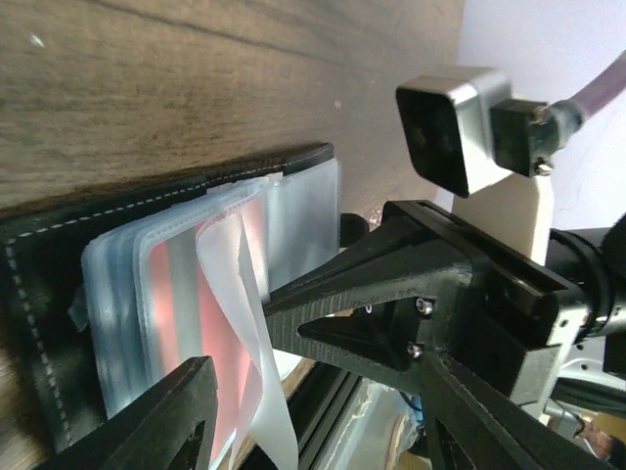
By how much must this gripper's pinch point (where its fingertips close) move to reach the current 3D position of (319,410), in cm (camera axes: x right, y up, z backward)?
(0.1, -8.5, -17.1)

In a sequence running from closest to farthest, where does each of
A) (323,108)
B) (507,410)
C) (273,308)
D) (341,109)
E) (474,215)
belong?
1. (507,410)
2. (273,308)
3. (474,215)
4. (323,108)
5. (341,109)

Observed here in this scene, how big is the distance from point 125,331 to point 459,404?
0.07 m

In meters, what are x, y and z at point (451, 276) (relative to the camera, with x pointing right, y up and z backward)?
(0.048, -0.014, -0.136)

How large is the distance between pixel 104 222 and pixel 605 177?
72.1 centimetres

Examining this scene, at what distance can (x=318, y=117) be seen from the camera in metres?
0.19

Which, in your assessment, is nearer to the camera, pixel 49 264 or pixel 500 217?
pixel 49 264

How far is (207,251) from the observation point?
10.5cm

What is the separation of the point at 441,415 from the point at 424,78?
0.399ft

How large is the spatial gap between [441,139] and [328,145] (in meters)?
0.07

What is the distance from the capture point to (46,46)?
73mm

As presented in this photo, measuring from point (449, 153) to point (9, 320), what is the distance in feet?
0.45

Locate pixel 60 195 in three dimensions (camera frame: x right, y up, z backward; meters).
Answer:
(-0.054, 0.009, -0.080)

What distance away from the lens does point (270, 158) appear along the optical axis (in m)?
0.15

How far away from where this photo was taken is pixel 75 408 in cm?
9.0

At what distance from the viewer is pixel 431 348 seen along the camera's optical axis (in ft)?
0.50

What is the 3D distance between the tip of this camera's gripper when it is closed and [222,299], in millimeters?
37

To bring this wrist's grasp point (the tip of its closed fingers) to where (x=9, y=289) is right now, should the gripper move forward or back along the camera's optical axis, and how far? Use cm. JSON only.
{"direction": "back", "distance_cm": 2.2}

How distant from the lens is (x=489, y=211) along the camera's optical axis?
0.521ft

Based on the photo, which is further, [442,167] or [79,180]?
[442,167]

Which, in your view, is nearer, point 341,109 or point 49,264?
point 49,264

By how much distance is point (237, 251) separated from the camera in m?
0.12

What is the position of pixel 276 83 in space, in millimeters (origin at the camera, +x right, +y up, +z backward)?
(-16, 60, -148)

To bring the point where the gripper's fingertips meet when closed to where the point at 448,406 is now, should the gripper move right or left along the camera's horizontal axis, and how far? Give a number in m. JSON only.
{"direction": "right", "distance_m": 0.026}

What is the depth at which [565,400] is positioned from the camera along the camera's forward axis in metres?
0.66

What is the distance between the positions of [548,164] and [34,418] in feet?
0.52

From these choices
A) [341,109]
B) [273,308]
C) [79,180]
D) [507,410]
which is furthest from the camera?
[341,109]
